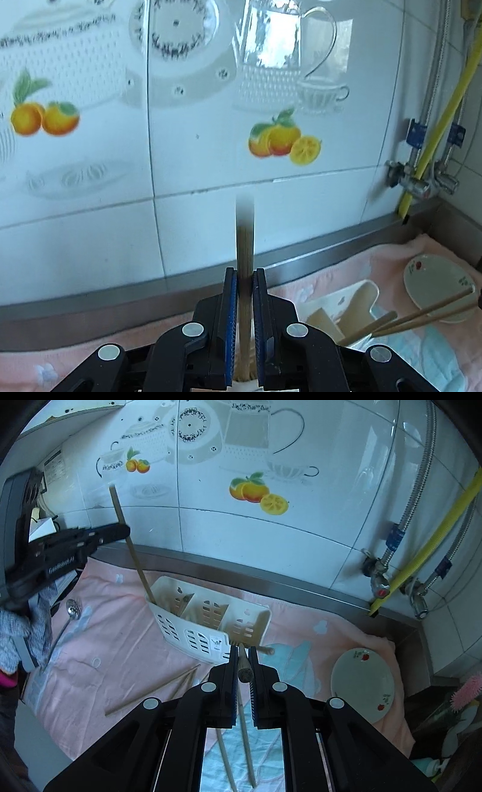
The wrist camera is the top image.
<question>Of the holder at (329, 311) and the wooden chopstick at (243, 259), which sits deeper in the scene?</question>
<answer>holder</answer>
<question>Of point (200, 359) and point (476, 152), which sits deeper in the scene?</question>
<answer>point (476, 152)</answer>
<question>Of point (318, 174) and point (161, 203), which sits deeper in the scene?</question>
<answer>point (318, 174)</answer>
